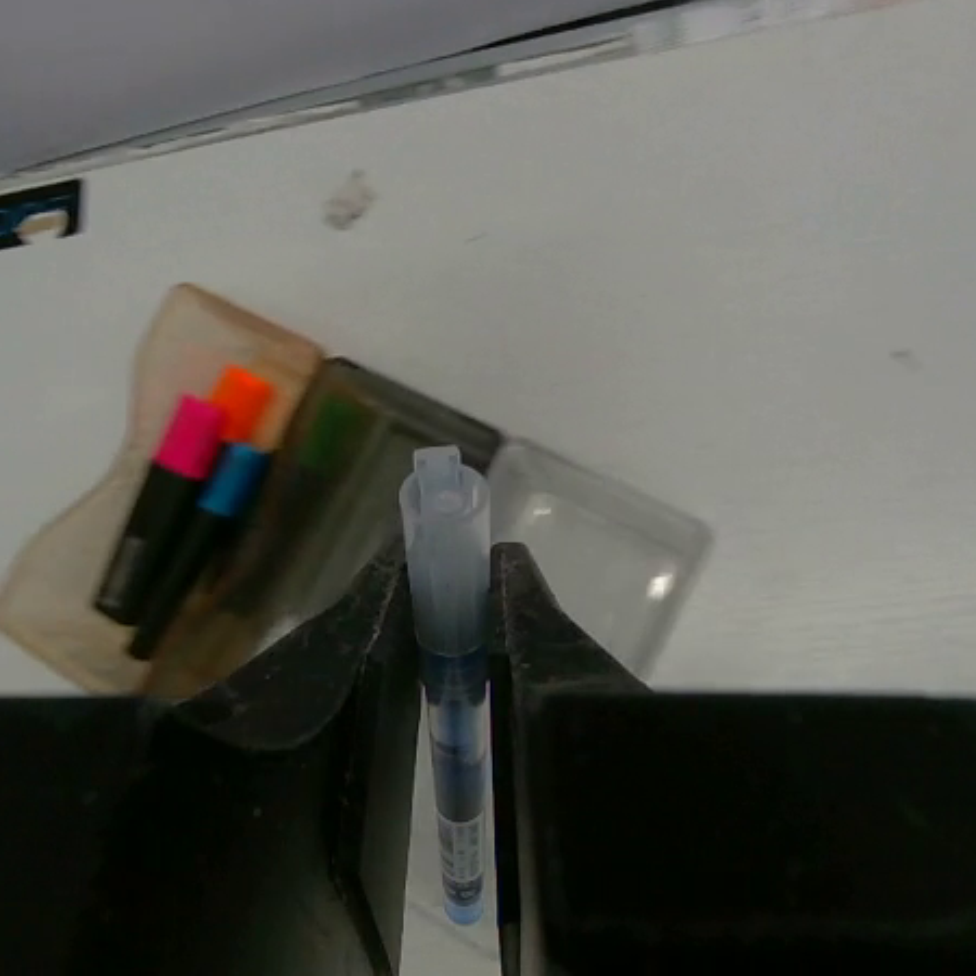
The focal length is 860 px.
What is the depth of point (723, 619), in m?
0.343
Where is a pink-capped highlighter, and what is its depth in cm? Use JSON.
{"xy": [187, 454], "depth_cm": 37.4}
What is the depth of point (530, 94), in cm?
41.5
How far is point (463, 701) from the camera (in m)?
0.128
